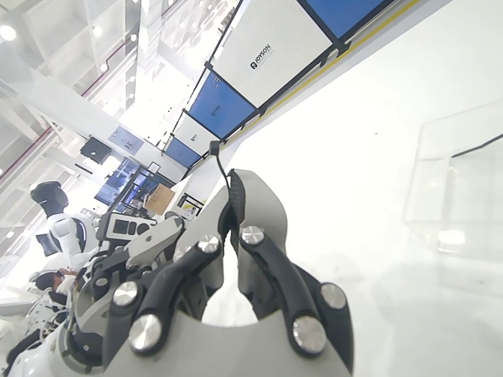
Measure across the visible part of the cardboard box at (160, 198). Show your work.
True size: about 22.0 cm
Opposite edges: (153, 211), (166, 187)
Size in the image = sqrt((166 - 153)^2 + (211 - 187)^2) = 27 px
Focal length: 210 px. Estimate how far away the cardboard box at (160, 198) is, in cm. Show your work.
Distance = focal length * true size / size in the image = 210 * 22.0 / 27 = 171.1 cm
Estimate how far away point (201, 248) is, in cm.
8.5
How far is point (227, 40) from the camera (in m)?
2.486
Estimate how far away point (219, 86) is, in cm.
309.4
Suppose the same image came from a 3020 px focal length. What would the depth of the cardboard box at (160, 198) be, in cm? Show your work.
Distance = focal length * true size / size in the image = 3020 * 22.0 / 27 = 2460.7 cm
